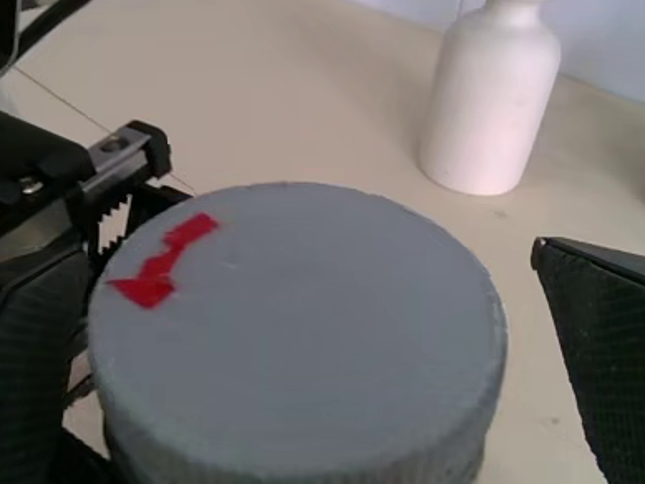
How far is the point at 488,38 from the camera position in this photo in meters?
0.428

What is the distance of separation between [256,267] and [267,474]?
2.6 centimetres

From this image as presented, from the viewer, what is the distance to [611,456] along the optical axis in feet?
0.280

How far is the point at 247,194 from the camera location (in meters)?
0.092

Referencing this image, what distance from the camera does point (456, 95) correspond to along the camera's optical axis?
451mm

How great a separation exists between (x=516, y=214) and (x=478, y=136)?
0.060 meters

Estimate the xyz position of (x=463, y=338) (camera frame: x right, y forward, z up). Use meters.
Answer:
(0.015, 0.074, -0.010)

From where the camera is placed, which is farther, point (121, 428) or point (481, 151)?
point (481, 151)

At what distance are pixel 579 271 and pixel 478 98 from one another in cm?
37.1

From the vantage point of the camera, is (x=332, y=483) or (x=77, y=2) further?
(x=77, y=2)

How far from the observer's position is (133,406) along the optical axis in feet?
0.218

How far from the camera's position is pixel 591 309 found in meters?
0.089

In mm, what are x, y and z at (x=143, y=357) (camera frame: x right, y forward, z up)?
(-19, 70, -12)

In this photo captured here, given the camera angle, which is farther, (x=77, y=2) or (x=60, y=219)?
(x=77, y=2)

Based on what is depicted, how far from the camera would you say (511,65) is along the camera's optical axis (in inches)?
16.85

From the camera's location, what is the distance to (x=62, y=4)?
167mm

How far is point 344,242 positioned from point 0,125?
8.4 centimetres

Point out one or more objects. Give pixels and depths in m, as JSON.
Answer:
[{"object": "lid", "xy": [297, 347], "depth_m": 0.071}]
